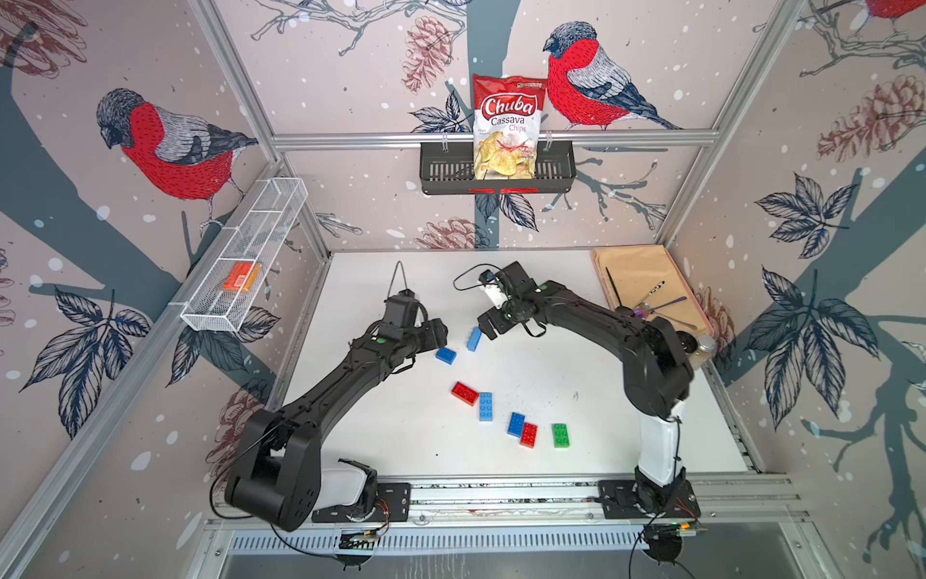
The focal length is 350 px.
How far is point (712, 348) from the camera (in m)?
0.868
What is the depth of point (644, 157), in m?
1.045
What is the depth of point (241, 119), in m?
0.866
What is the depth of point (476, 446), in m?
0.824
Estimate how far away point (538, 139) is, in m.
0.884
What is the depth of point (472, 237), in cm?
125.0
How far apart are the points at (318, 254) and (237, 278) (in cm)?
53.6
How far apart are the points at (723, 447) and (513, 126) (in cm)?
91.2
